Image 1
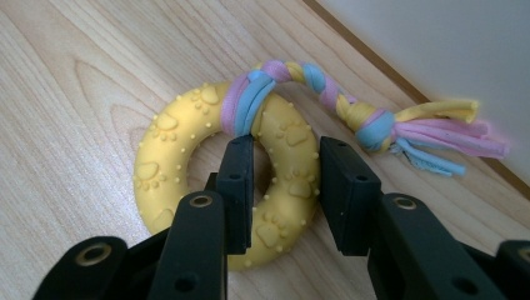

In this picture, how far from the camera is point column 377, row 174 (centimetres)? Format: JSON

{"estimate_cm": 11.2}

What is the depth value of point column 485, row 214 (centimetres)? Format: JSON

{"estimate_cm": 10.8}

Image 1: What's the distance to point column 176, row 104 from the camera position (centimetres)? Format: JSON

{"estimate_cm": 9.0}

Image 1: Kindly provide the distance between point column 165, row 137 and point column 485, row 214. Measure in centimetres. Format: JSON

{"estimate_cm": 12.6}

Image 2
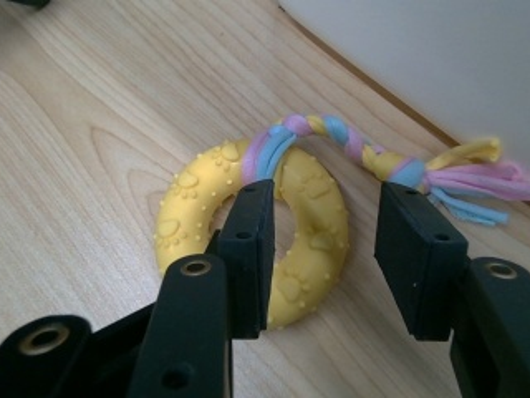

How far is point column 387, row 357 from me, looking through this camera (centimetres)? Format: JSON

{"estimate_cm": 11.9}

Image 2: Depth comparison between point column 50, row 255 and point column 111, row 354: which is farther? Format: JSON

{"estimate": "point column 50, row 255"}

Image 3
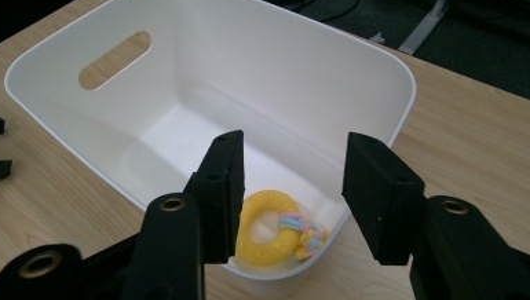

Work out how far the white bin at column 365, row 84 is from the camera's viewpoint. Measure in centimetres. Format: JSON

{"estimate_cm": 24.3}

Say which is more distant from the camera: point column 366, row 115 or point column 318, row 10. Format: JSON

{"estimate": "point column 318, row 10"}

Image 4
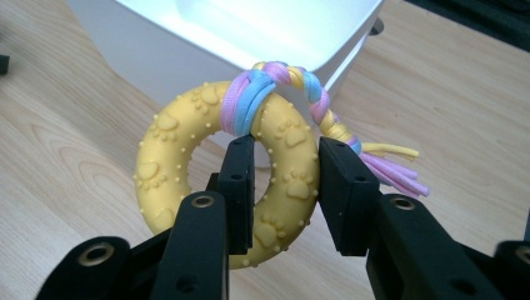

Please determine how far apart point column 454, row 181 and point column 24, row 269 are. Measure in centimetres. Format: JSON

{"estimate_cm": 41.2}

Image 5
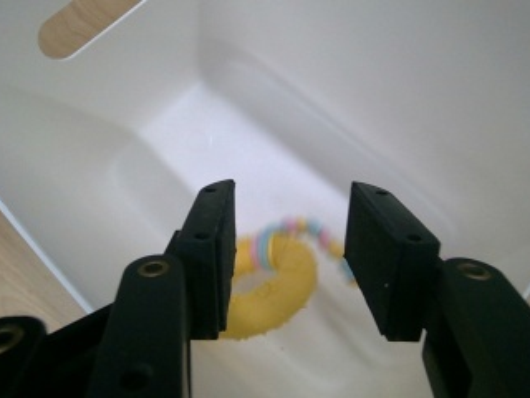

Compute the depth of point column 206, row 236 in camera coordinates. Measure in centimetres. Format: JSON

{"estimate_cm": 7.7}

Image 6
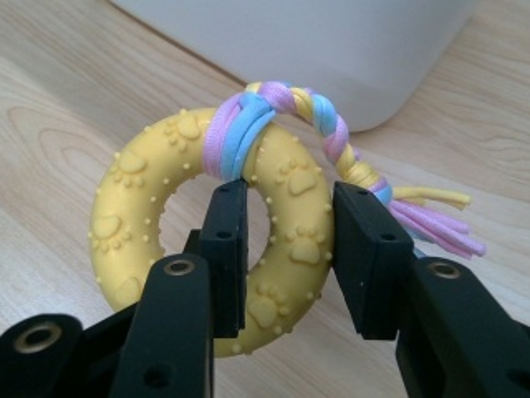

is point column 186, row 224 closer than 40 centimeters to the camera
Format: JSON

{"estimate": true}

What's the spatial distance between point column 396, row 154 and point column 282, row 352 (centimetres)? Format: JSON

{"estimate_cm": 12.3}

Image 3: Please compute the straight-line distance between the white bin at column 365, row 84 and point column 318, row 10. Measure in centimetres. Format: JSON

{"estimate_cm": 144.7}

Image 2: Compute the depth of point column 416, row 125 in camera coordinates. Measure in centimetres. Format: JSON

{"estimate_cm": 14.6}

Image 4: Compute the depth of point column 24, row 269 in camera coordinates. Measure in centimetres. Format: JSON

{"estimate_cm": 22.8}

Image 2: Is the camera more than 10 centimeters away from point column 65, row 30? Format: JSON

{"estimate": true}

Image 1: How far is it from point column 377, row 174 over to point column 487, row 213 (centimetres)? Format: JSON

{"estimate_cm": 4.5}

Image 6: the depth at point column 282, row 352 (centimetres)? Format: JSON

{"estimate_cm": 16.7}

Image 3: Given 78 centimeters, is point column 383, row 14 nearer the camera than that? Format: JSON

{"estimate": false}

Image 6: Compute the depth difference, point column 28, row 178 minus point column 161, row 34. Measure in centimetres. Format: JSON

{"estimate_cm": -4.2}

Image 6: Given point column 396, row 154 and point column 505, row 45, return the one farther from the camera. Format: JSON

{"estimate": "point column 505, row 45"}

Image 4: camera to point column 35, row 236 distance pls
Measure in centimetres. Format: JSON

{"estimate_cm": 23.9}

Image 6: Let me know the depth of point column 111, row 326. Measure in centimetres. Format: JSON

{"estimate_cm": 6.5}

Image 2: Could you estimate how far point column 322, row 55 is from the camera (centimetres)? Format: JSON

{"estimate_cm": 16.5}

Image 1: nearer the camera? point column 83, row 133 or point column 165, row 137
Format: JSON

{"estimate": "point column 165, row 137"}

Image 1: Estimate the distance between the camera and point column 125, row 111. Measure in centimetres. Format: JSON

{"estimate_cm": 11.9}

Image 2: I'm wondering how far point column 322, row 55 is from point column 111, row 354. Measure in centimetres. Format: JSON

{"estimate_cm": 14.7}

